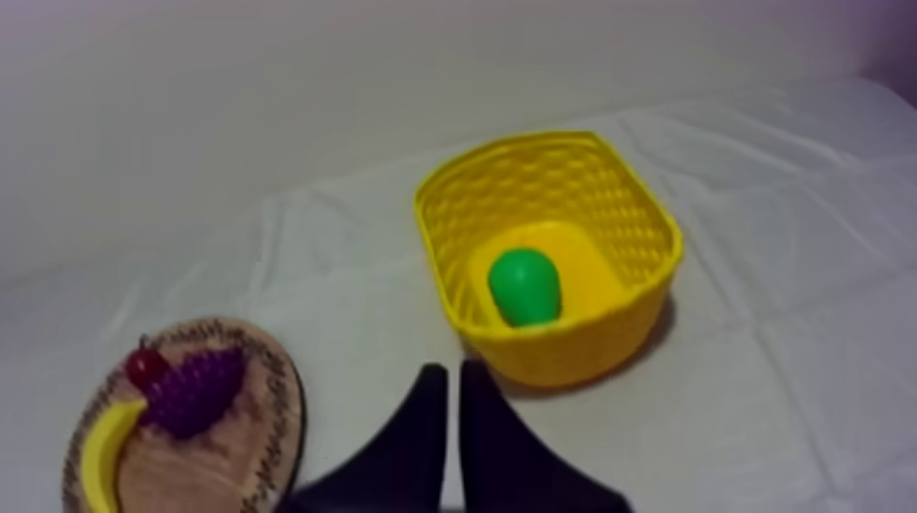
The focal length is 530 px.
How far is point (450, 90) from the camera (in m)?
0.62
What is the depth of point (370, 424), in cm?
41.3
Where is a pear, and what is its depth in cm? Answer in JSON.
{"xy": [527, 287], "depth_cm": 41.4}
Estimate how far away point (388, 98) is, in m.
0.62
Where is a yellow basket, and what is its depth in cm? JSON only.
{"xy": [572, 348], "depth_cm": 34.7}
